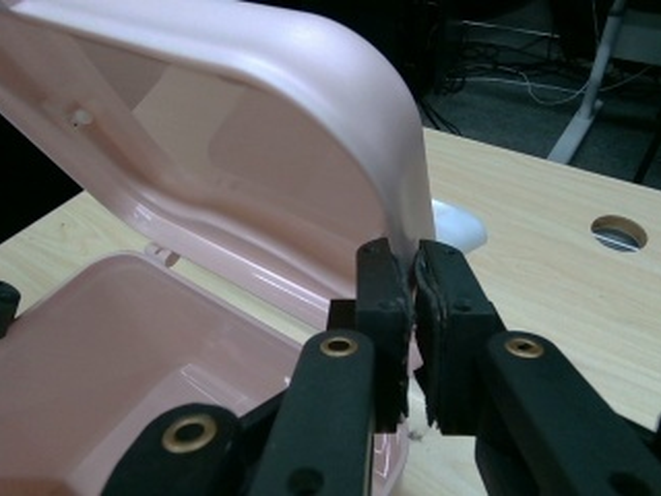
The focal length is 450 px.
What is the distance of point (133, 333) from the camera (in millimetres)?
317

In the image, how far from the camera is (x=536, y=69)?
1887 millimetres

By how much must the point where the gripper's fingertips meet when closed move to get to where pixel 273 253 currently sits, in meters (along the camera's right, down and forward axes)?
(-0.047, -0.004, 0.127)

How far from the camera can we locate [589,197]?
44.4 cm

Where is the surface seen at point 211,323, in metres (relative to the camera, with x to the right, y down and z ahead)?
(-0.070, 0.045, 0.274)

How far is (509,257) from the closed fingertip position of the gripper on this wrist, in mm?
327

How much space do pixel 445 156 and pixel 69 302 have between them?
405 mm

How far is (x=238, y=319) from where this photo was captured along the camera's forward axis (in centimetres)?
23.9

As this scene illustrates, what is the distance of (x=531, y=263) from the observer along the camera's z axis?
39.5 centimetres

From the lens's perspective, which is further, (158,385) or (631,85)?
(631,85)

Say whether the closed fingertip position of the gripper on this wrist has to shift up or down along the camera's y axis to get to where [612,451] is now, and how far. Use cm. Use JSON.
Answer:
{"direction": "down", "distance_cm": 1.7}

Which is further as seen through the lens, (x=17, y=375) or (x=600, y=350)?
(x=600, y=350)

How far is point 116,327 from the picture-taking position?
30.5 cm

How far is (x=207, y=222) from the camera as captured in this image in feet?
0.849

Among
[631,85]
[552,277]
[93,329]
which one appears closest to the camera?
[93,329]

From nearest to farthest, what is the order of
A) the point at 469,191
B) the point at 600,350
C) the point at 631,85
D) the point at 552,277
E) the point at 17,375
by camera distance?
the point at 17,375 < the point at 600,350 < the point at 552,277 < the point at 469,191 < the point at 631,85

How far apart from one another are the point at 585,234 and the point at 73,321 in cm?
42.1

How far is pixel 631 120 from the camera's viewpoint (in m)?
1.551

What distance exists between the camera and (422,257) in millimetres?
101

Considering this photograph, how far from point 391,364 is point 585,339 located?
0.325 metres

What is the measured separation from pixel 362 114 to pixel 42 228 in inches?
21.17

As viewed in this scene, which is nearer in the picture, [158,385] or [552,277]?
[158,385]

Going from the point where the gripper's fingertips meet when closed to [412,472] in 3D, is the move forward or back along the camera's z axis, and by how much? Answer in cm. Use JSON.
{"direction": "forward", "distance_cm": 18.0}

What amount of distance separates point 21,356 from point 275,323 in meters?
0.176

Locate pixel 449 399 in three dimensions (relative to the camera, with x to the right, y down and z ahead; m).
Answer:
(0.021, 0.027, 0.077)

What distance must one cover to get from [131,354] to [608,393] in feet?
1.115

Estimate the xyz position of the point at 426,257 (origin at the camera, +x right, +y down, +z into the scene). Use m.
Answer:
(0.022, 0.002, 0.099)
